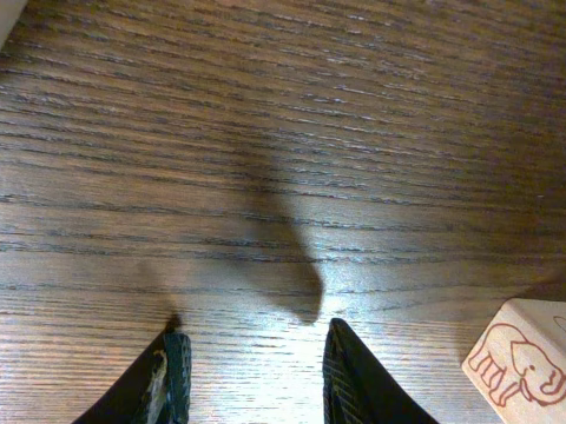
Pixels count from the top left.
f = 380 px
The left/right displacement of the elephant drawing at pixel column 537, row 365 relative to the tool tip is 8cm to the right.
